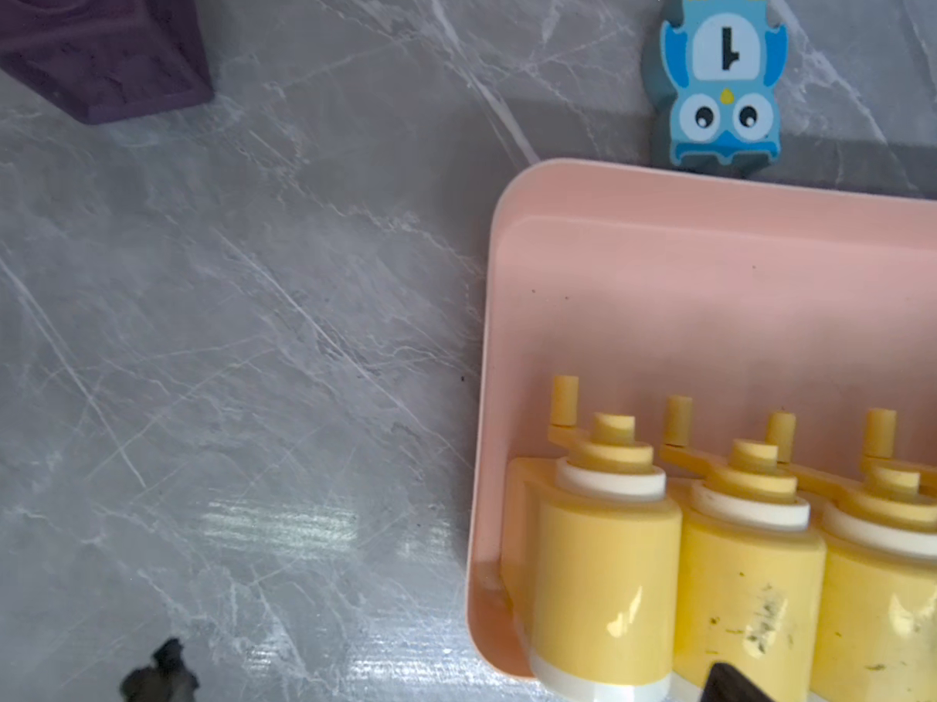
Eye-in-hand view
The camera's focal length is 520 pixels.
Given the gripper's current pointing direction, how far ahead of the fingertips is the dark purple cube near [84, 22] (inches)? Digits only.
5.4
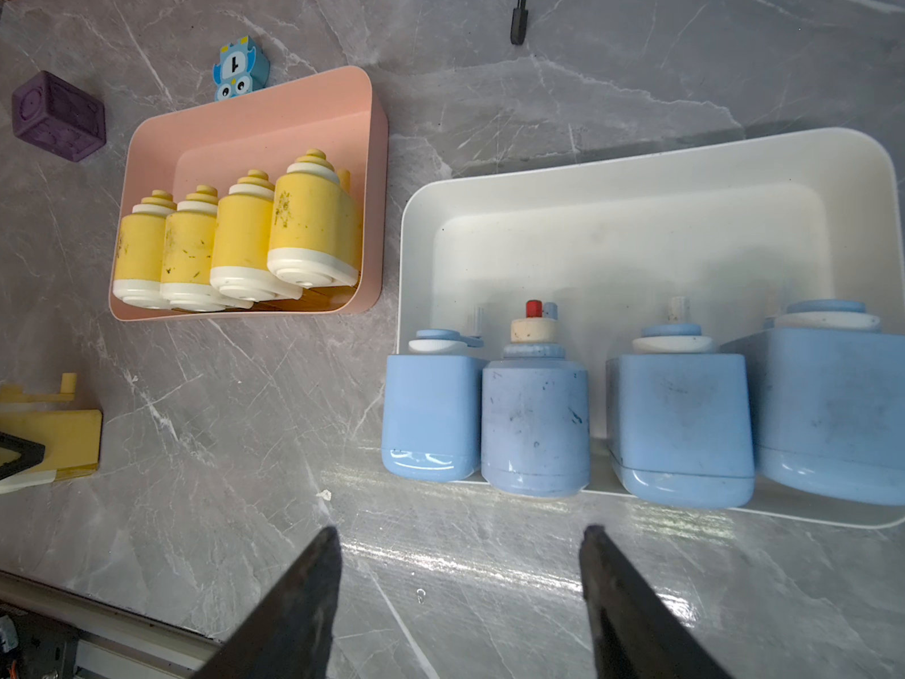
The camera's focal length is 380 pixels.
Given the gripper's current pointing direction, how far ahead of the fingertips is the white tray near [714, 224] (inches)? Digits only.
7.4
